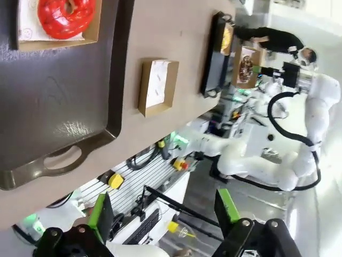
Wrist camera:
The empty paper-lined box at pixel column 158, row 87 vs the boxed red donut at pixel column 67, row 16: is the first one nearer the camera? Answer yes or no.
No

The spot at pixel column 311, row 163 is how far from the camera? Round it. Write numbers in words.
Sixty centimetres

Say the depth of the spot at pixel column 203, row 51. Round it. Write numbers in words.
Seventy-three centimetres

Under 19 centimetres from the camera, the spot at pixel column 57, row 68? Answer yes or no.
No

Between the spot at pixel column 180, row 187 and the spot at pixel column 171, row 136, which is nearer the lens?
The spot at pixel column 171, row 136

